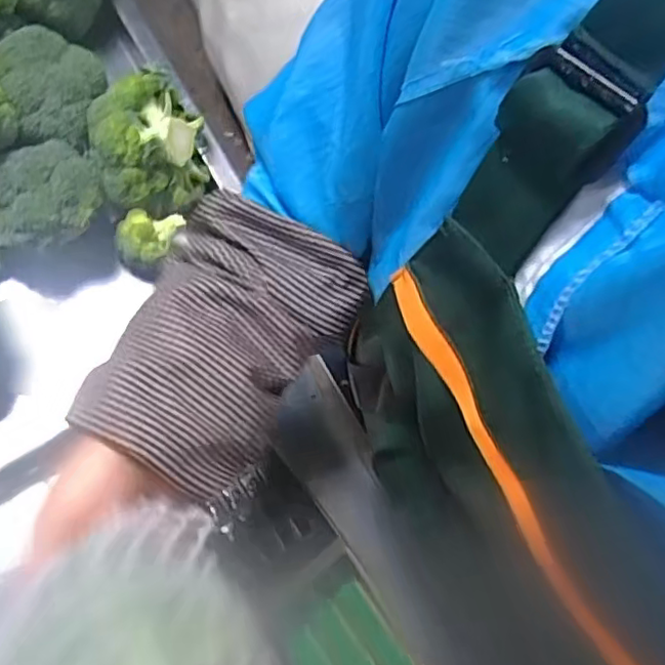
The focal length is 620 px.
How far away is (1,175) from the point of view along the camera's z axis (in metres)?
0.47

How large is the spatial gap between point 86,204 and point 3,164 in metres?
0.08

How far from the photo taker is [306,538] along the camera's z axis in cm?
48.1

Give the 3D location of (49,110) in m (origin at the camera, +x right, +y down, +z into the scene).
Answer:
(-0.253, -0.199, 0.496)

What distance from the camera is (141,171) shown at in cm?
52.0

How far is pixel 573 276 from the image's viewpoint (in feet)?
0.76

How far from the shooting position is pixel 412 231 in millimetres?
293

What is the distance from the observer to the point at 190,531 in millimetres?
290

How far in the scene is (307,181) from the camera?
0.35 meters

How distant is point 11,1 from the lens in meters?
0.52

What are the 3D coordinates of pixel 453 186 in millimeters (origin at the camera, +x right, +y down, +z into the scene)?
(44, -59, 261)

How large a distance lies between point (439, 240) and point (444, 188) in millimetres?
23

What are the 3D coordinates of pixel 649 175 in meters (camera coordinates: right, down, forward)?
(0.086, -0.047, 0.203)

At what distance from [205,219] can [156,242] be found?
20.8 centimetres

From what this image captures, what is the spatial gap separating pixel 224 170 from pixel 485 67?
41.5 cm

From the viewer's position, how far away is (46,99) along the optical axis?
492 mm
